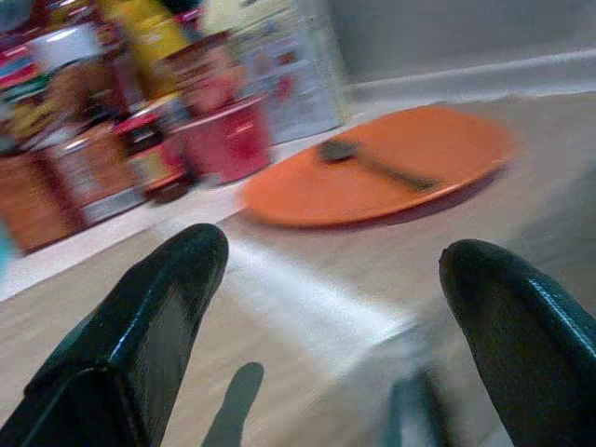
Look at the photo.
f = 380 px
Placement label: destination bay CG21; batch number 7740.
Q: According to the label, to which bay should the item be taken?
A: Bay CG21
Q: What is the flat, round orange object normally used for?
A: Holding or serving food
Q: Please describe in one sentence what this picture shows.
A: Between the dark fingers of a gripper, a tabletop is visible with an orange plate holding a dark utensil, beside a blurry group of colourful packages and containers.
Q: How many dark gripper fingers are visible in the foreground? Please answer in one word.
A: Two
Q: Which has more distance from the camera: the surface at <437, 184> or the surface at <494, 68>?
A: surface at <494, 68>
